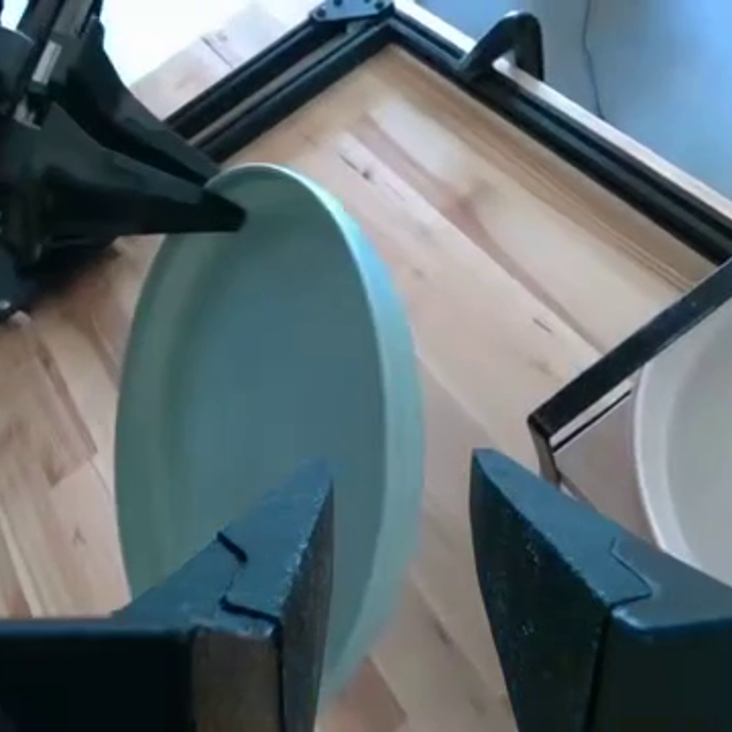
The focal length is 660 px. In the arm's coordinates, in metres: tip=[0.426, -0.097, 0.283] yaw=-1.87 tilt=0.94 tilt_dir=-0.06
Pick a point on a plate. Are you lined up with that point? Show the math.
Plate: pixel (271, 367)
Spot straight below the gripper: (527, 675)
Offset right in the image ~ -0.065 m
Offset up in the image ~ 0.081 m
Image right, in the arm's axes = (cos(yaw), sin(yaw)) = (cos(-1.87), sin(-1.87)) = (-0.295, -0.956)
Image up, in the arm's axes = (-sin(yaw), cos(yaw)) = (0.956, -0.295)
Move = offset right * image right + offset up * image up = -0.065 * (-0.295, -0.956) + 0.081 * (0.956, -0.295) = (0.097, 0.038) m
Target = tip + move = (0.426, -0.097) + (0.097, 0.038) = (0.523, -0.059) m
Distance to move = sqrt(0.097**2 + 0.038**2) = 0.104 m
Lined up (within 0.02 m)? 0.104 >= 0.02, so no
